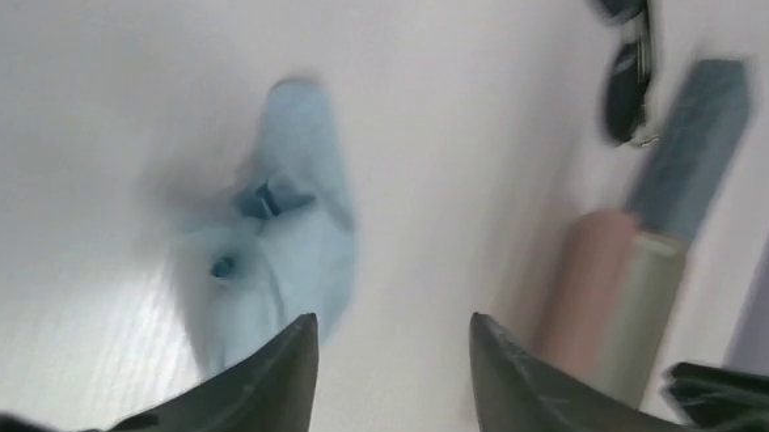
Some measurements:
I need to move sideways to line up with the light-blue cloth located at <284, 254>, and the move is 4 centimeters left.
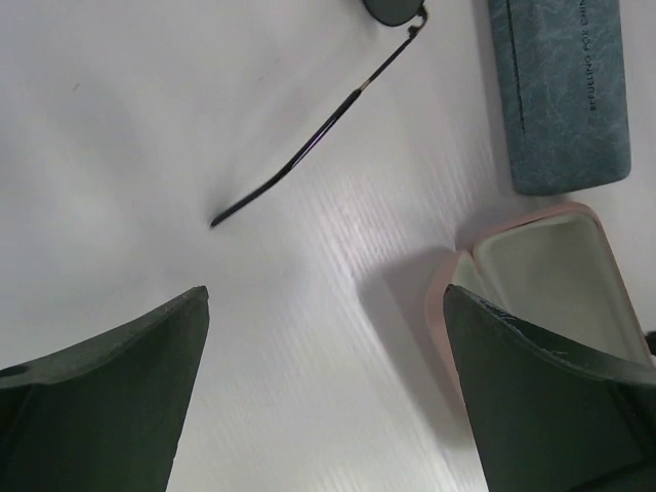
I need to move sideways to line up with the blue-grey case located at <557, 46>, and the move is 13 centimeters right.
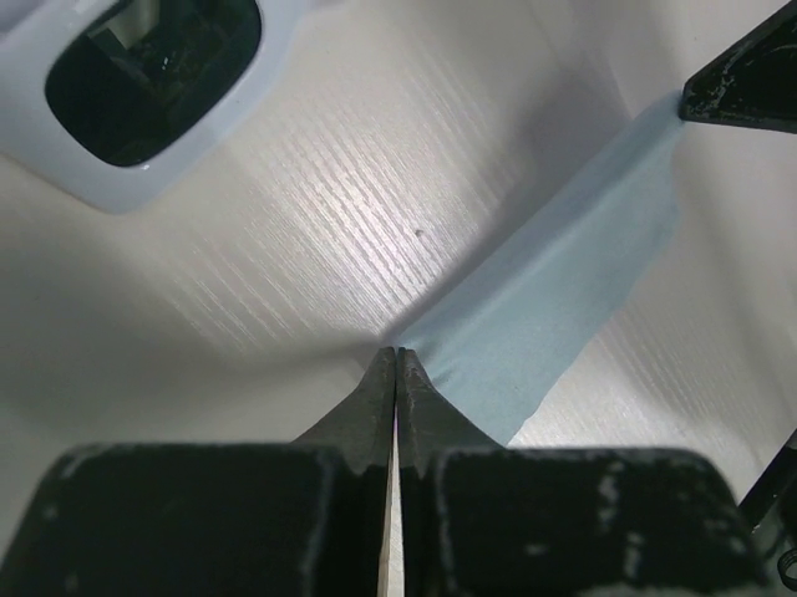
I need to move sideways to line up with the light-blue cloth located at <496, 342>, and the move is 3 centimeters right.
